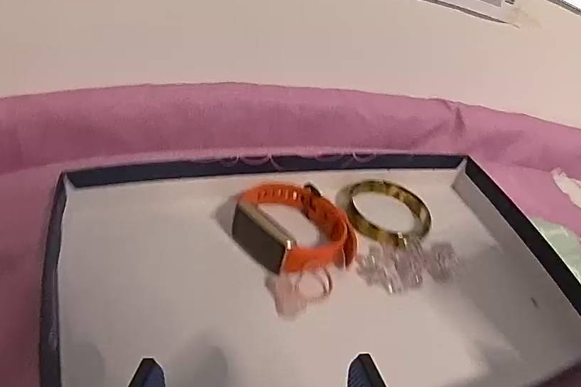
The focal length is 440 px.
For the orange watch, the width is 6.8 cm.
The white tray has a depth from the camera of 22.1 cm.
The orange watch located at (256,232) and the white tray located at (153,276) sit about 5.9 cm from each other.
